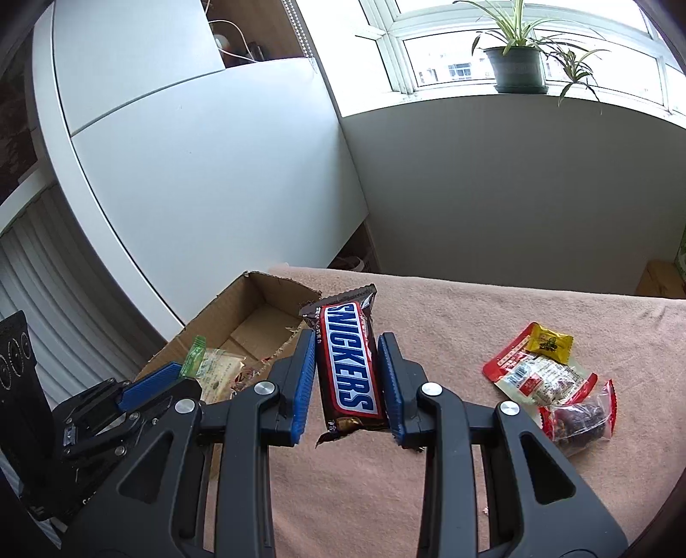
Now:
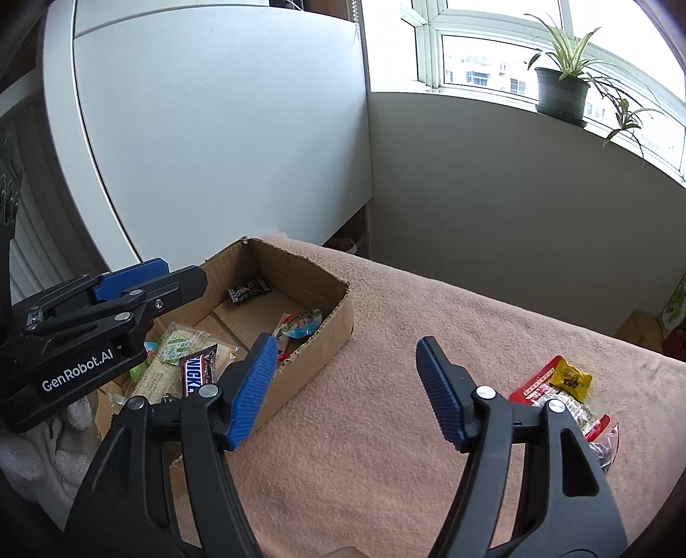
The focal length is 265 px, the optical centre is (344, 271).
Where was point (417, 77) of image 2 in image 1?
[390, 87]
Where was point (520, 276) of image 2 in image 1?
[524, 256]
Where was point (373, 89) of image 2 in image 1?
[344, 114]
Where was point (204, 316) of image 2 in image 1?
[224, 341]
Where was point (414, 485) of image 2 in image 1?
[392, 455]
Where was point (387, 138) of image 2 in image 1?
[367, 156]
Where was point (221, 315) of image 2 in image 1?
[236, 337]
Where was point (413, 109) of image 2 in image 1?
[382, 124]
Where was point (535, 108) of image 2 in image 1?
[495, 89]
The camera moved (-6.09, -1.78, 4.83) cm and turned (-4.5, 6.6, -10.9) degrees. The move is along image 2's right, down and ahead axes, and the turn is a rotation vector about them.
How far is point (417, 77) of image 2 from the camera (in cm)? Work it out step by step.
Match in image 1: (390, 87)
Lens distortion: too large to triangulate
Depth by eye ≈ 97.7 cm
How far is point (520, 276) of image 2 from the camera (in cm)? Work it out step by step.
Match in image 1: (524, 256)
Lens distortion: too large to triangulate
Depth by eye ≈ 64.2 cm
